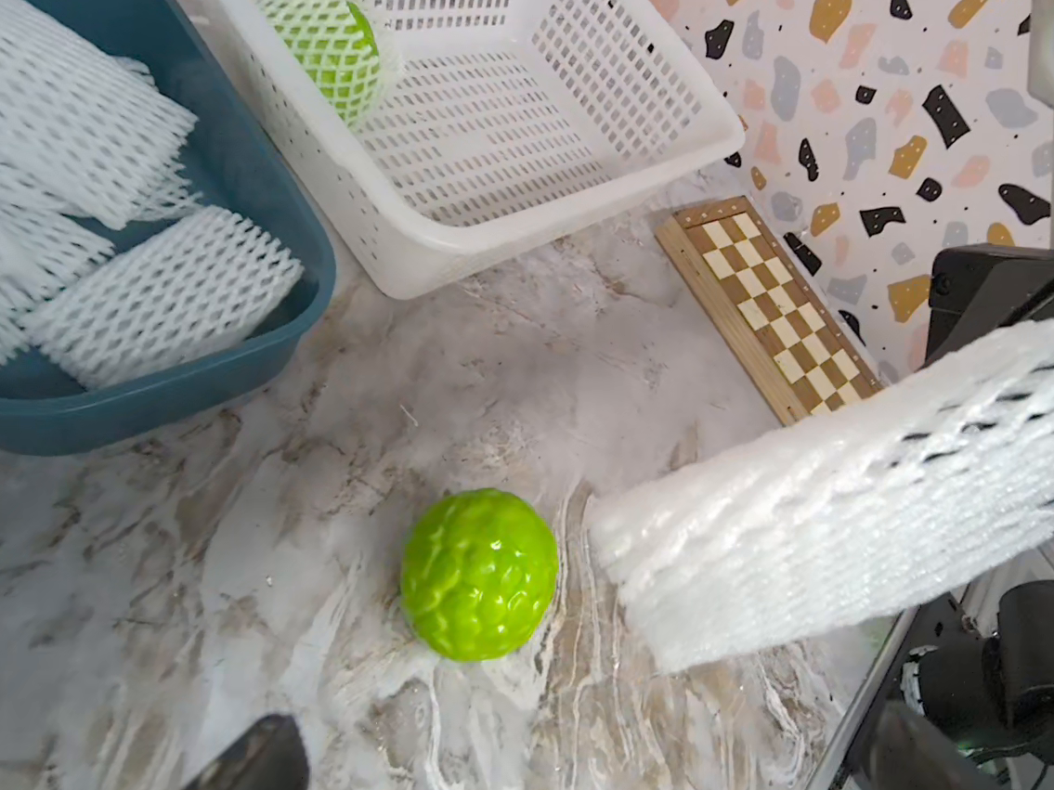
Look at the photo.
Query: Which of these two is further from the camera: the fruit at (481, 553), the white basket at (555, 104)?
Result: The white basket is more distant.
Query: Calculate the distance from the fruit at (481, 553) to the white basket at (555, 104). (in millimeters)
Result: Just about 426 millimeters.
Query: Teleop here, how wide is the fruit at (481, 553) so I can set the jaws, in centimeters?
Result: Best guess: 6.9 centimeters.
